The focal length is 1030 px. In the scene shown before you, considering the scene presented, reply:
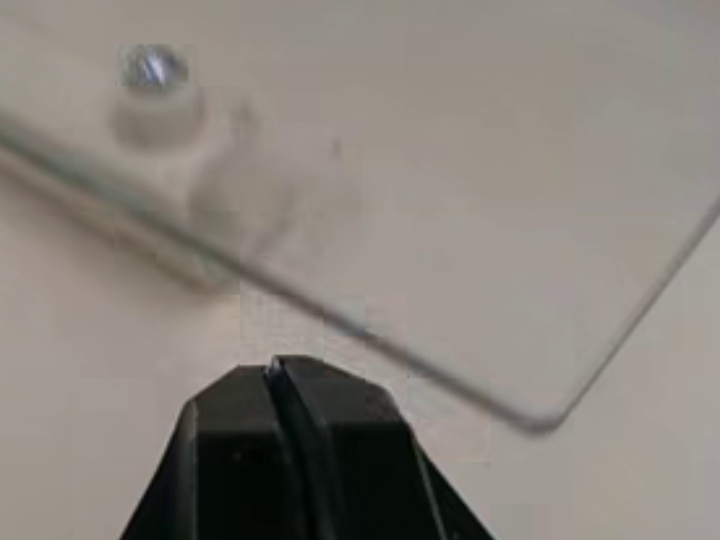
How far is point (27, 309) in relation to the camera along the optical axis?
0.514 ft

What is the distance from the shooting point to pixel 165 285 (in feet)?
0.516

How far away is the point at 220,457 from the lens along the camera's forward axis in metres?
0.071

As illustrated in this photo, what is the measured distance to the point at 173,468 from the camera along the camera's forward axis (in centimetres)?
7.5

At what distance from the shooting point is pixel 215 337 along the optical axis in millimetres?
149

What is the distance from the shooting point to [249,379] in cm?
8.6

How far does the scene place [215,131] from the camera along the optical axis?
17.1cm

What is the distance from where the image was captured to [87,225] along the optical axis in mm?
167
